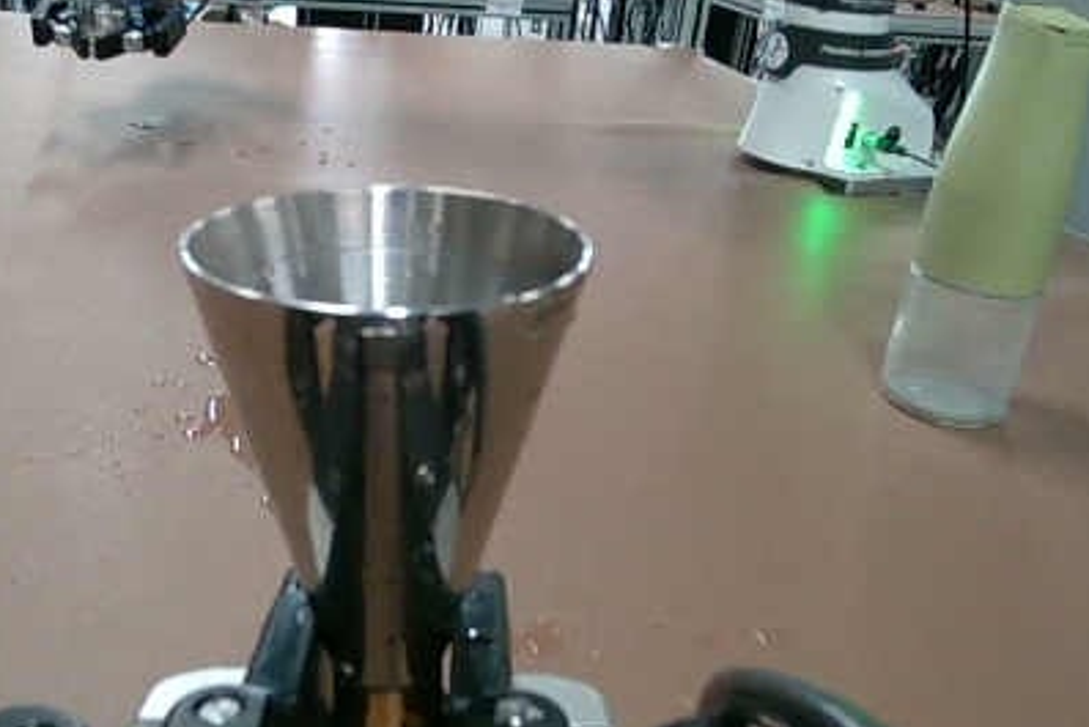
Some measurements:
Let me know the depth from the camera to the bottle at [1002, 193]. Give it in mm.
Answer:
From the viewpoint of this photo, the bottle at [1002, 193] is 564 mm away.
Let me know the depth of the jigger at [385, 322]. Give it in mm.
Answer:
From the viewpoint of this photo, the jigger at [385, 322] is 109 mm away.
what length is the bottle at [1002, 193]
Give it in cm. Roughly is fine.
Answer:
Judging from the image, the bottle at [1002, 193] is about 23 cm long.
